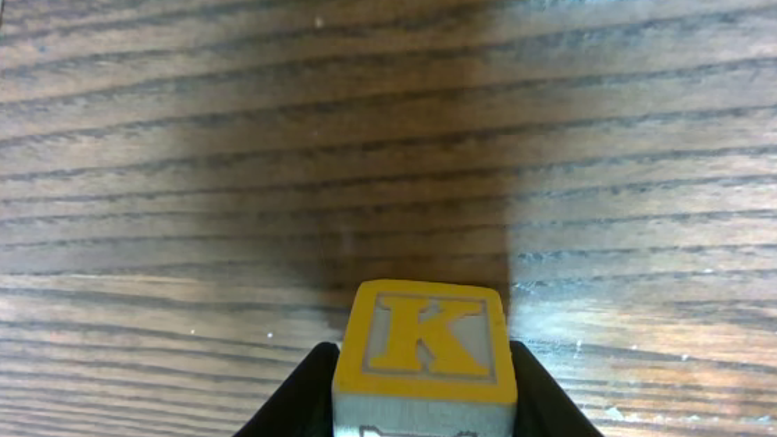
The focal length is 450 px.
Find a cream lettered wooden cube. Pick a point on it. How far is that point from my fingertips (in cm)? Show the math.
Where the fingertips would meet: at (403, 368), depth ≈ 9.5 cm
Cream lettered wooden cube: at (424, 383), depth ≈ 7.6 cm
Forward = object depth − fingertip depth = 7.6 − 9.5 = -1.9 cm
Right of the fingertips ≈ 0.4 cm
Down from the fingertips ≈ -0.4 cm
Total distance = √(forward² + right² + down²) = √((-1.9)² + 0.4² + (-0.4)²) = 2.0 cm
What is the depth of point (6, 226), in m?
0.098
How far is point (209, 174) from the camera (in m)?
0.089
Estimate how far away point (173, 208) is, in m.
0.093
